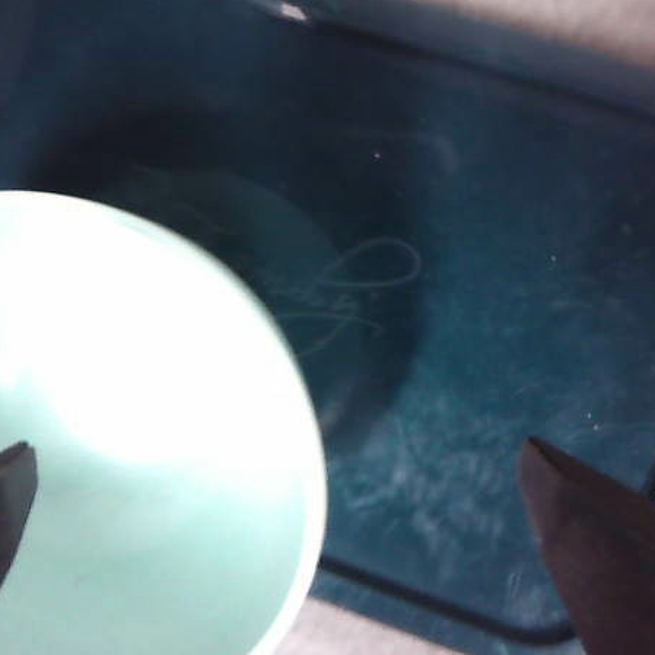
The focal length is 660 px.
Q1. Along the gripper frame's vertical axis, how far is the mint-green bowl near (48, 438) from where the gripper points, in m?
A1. Down: 0.036 m.

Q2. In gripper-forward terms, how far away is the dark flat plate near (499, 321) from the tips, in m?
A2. 0.054 m.

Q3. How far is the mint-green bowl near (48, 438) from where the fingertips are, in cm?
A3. 10.0 cm.

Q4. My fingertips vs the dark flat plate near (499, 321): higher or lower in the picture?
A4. Lower.

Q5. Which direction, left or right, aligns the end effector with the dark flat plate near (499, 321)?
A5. Right.

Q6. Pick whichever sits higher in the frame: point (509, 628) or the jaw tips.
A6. The jaw tips.

